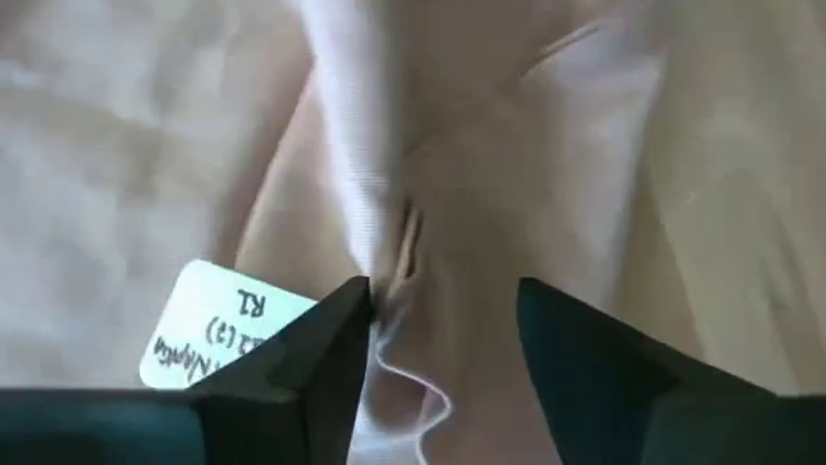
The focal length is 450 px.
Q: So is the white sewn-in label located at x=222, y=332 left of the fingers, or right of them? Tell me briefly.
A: Relative to my fingers, the white sewn-in label located at x=222, y=332 is on my left.
